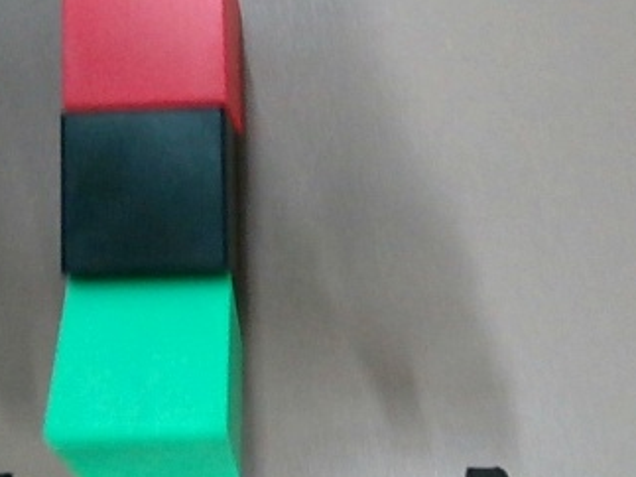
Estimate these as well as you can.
distance from camera to point (52,318) in inches? Tell me briefly.
About 7.4 inches.
Not the pixel distance, the real one: how far is point (316,89) from point (282,103) in inches? Tell me briefly.
Straight line: 0.4 inches.
Let me know the depth of point (581,426). Use inches. Tell me briefly.
7.4 inches or so.
What distance is point (316,89) from the camera at in inches? Tell me briefly.
Maybe 7.5 inches.
What depth does the camera see point (288,28) at in inches? Tell me briefly.
7.5 inches, roughly.
distance from camera to point (314,454) in inches? Tell me briefly.
Maybe 7.4 inches.
Please tell me the depth of point (314,316) as seen from the camera. Use inches. Answer in a sentence.
I'd say 7.4 inches.
Estimate how far point (314,454) lies from point (288,28) in the physical scene. Use inches. Tell me briefly.
Around 4.2 inches.
